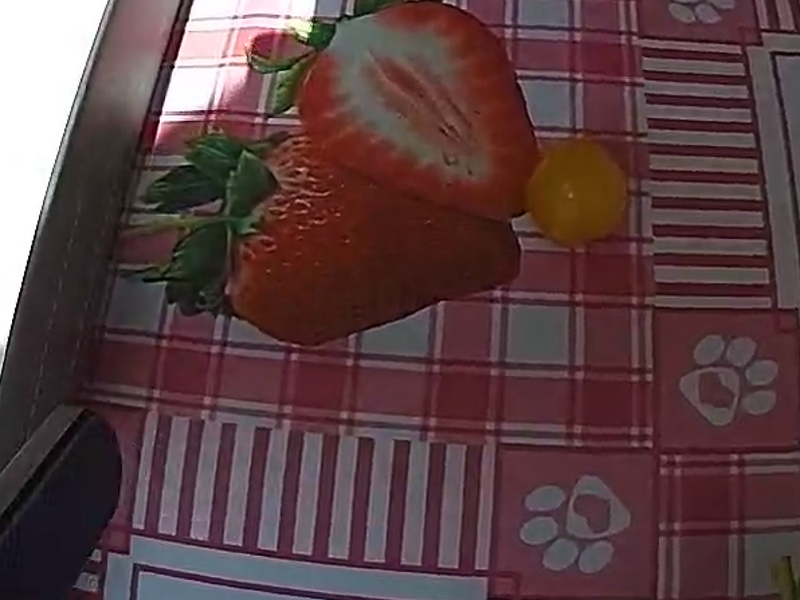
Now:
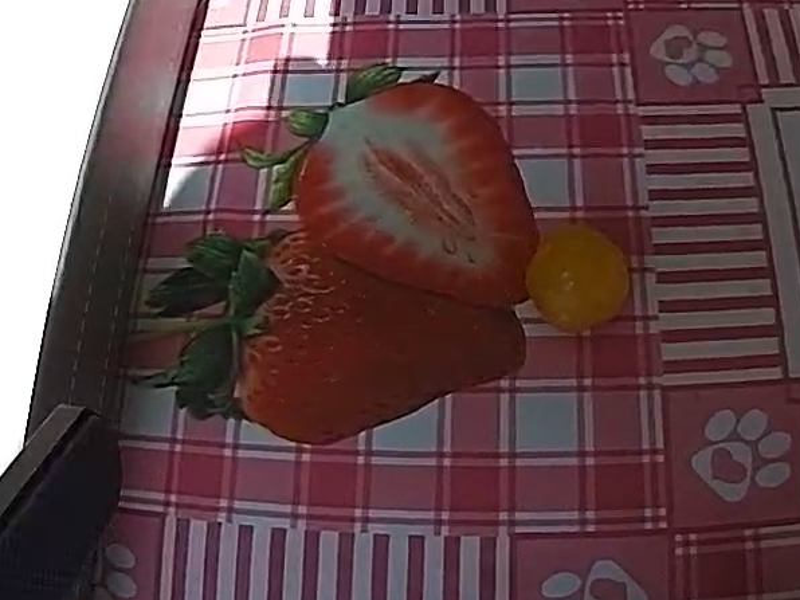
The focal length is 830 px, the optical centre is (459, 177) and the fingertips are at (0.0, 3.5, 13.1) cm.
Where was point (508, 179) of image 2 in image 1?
[510, 97]
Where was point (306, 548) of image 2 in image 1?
[290, 449]
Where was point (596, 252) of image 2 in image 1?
[595, 170]
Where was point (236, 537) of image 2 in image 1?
[219, 435]
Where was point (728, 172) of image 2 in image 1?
[726, 107]
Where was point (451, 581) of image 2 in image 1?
[435, 489]
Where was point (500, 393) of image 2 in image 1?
[492, 303]
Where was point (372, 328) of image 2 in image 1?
[368, 232]
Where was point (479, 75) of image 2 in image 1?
out of view
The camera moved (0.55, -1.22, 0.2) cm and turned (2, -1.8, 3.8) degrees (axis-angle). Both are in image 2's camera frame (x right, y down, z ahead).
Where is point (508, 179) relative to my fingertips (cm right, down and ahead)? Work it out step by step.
Same point in image 1: (510, 97)
Lens distortion: small
Corrected for the turn = (510, 97) rotated by (-2, 1.8, -3.8) degrees = (532, 122)
Shift in y = 122 − 179 = -57 px
Pixels from centre = 122 − 177 = -55 px
Depth = (focal length × move down − pixels from centre × move ahead) ÷ shift = (830 × (-1.22) − (-55) × 0.2) ÷ (-57) = (-1012.6 − (-11)) ÷ (-57) = -1001.6 ÷ (-57) = 17.6 cm
Right of the camera = (x − centre x) × depth ÷ focal length = (508 − 459) × 17.6 ÷ 830 = 1.0 cm
Down from the camera = (y − centre y) × depth ÷ focal length = (179 − 177) × 17.6 ÷ 830 = 0.0 cm
Offset = (right, down, depth) − fingertips = (1.0, 0.0, 17.6) − (0.0, 3.5, 13.1) = (1.0, -3.5, 4.5) cm
Between the fingers? no
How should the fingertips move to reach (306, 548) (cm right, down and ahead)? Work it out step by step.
Same point in image 1: (290, 449)
Lens distortion: too large to triangulate
Estimated depth ≈ 14.1 cm
Right of the camera ≈ -2.8 cm
Down from the camera ≈ 6.9 cm
Offset = (right, down, depth) − fingertips = (-2.8, 6.9, 14.1) − (0.0, 3.5, 13.1) = (-2.8, 3.4, 1.0) cm
Between the fingers? no
